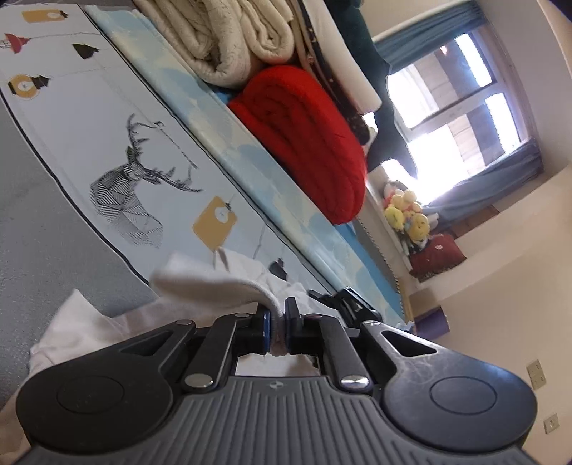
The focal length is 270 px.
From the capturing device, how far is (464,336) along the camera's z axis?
1.357 metres

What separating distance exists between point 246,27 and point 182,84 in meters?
0.287

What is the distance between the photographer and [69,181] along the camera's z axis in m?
0.252

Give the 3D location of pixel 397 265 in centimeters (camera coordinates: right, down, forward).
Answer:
(73.3, 13.5, 154.3)

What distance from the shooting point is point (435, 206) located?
6.317 feet

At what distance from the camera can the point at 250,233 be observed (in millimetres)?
537

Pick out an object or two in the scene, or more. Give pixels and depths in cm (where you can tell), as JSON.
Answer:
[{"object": "folded cream blanket", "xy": [229, 39], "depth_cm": 59.7}, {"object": "black stag motif", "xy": [125, 193], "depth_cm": 32.4}, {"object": "rolled red knitted blanket", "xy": [307, 143], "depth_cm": 77.0}, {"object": "small white cotton garment", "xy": [211, 288]}]

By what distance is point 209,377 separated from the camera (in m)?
0.062

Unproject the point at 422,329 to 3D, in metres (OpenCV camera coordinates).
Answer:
(0.917, 0.550, 1.481)

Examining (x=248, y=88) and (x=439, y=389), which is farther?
(x=248, y=88)

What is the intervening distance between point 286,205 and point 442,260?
129.6 centimetres

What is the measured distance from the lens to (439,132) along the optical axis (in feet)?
6.584

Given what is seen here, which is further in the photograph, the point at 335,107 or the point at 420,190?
the point at 420,190

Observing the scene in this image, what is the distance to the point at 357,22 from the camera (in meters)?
0.696

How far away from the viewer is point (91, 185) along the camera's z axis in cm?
28.0

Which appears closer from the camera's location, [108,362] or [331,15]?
[108,362]

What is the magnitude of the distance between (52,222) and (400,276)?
1.721 meters

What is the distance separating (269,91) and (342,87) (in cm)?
24.5
